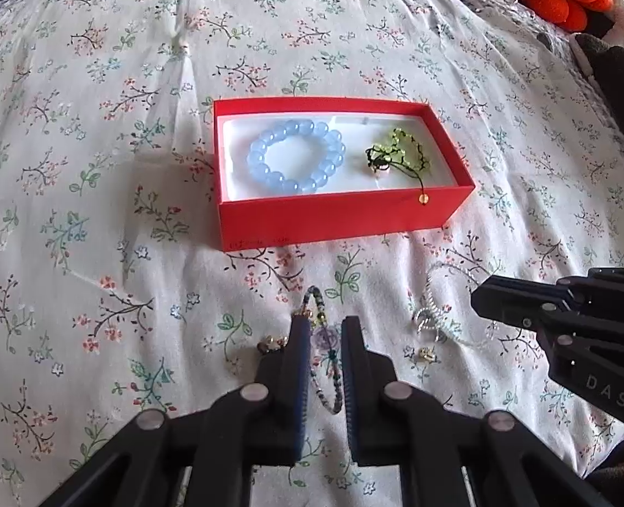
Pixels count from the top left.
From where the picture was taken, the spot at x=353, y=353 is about 10 centimeters away.
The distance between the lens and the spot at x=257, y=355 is 21 centimeters.
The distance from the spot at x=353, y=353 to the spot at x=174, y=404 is 14 centimeters.
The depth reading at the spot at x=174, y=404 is 18 centimeters.
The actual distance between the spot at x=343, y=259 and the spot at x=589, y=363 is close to 18 centimeters.
